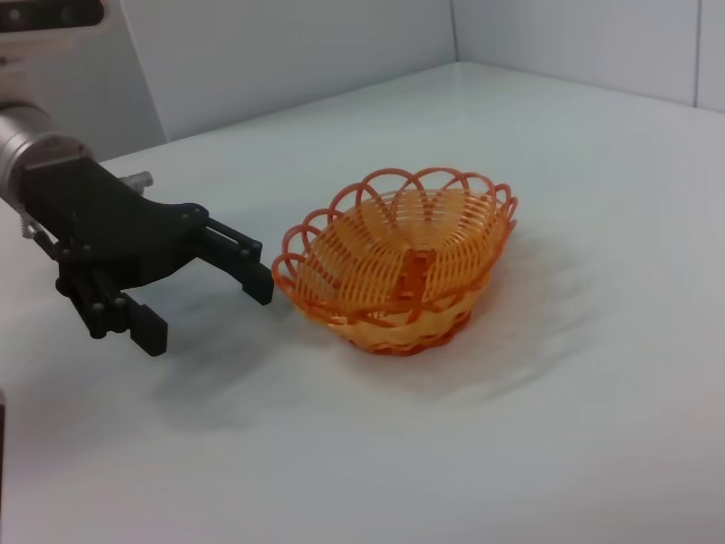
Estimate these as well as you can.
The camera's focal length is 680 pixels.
point (257, 456) camera range - 30.2 cm
point (94, 122) to point (305, 509) depth separation - 63.3 cm
point (231, 168) camera depth - 69.6 cm
depth at the basket at (399, 263) - 41.4 cm
point (41, 366) depth value - 40.7 cm
estimated depth of point (192, 439) - 32.1 cm
